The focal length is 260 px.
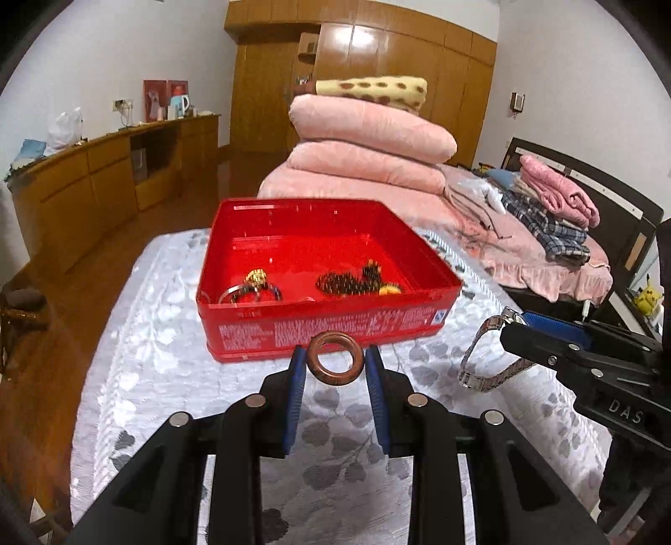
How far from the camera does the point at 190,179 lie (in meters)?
1.940

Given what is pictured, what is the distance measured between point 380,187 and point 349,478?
908 mm

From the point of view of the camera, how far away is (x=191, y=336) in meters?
0.219

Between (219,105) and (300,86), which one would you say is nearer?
(300,86)

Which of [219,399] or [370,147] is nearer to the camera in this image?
[219,399]

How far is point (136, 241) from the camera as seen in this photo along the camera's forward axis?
45.46 inches

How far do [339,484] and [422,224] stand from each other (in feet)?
2.561

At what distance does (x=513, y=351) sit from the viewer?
0.396 feet

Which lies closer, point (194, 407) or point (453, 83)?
point (194, 407)

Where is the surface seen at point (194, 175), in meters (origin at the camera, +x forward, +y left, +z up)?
(1.988, 1.324, 1.038)

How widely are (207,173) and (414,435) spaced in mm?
2840

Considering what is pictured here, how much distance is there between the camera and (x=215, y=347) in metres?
0.192

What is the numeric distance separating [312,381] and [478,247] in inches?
33.12

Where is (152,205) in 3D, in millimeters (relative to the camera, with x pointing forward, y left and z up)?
(1512, 1382, 605)

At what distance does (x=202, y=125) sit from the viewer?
1.837 metres

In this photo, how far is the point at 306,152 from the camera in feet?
2.839

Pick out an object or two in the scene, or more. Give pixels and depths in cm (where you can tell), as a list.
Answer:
- cloth-covered table (167, 356): 19.5 cm
- brown ring (335, 364)
- dark beaded string (352, 281)
- silver hoop (249, 287)
- watch band (482, 369)
- red tin box (323, 327)

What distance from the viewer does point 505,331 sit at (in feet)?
0.414
